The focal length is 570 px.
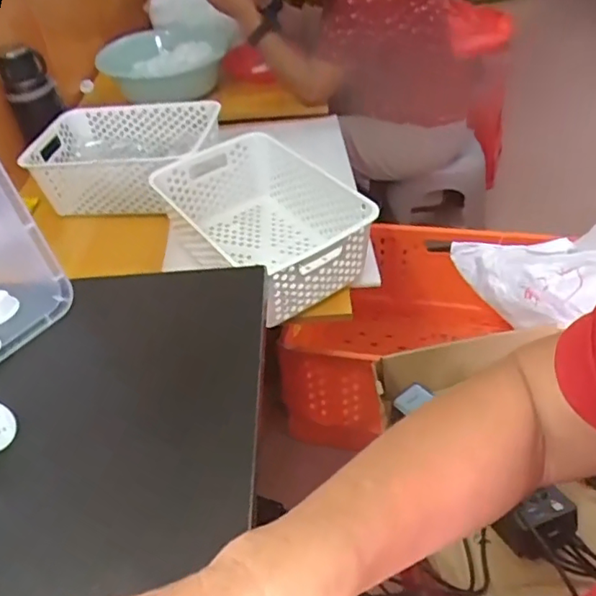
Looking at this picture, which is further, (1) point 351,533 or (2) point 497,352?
(2) point 497,352

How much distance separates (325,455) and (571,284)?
641mm

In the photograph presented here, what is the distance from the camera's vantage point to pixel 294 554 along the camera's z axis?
21.1cm

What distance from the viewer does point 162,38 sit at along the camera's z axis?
132.9 centimetres

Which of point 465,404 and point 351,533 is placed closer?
point 351,533

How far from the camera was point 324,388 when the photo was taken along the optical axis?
107.8 centimetres

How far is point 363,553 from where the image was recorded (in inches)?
8.63

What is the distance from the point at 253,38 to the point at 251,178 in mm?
488

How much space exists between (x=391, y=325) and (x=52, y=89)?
0.934m

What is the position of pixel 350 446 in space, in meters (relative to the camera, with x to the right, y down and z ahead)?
(0.110, 0.310, 1.179)

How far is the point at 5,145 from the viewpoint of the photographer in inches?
43.35

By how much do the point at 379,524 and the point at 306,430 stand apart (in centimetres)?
97.8

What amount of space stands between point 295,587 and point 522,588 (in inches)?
20.72

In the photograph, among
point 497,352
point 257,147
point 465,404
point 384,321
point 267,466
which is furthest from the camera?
point 384,321

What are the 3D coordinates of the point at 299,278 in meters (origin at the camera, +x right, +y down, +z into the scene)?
(0.002, -0.025, 0.713)

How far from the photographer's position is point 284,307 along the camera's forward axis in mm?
743

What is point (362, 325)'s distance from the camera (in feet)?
4.820

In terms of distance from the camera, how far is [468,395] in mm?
304

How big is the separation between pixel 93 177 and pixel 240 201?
0.243 m

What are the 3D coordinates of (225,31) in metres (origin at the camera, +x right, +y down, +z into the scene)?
(-0.178, -0.657, 1.393)

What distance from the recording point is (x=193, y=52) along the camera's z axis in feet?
4.161

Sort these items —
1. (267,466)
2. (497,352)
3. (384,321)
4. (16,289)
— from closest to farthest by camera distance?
(16,289), (497,352), (267,466), (384,321)

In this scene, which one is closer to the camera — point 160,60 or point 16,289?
point 16,289
